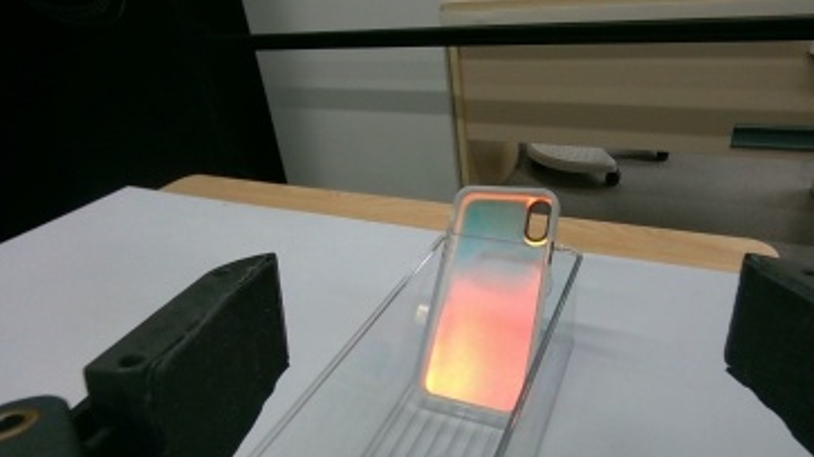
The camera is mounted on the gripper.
the phone how wide
0.070 metres
Looking at this picture, how long is the phone?
0.143 metres
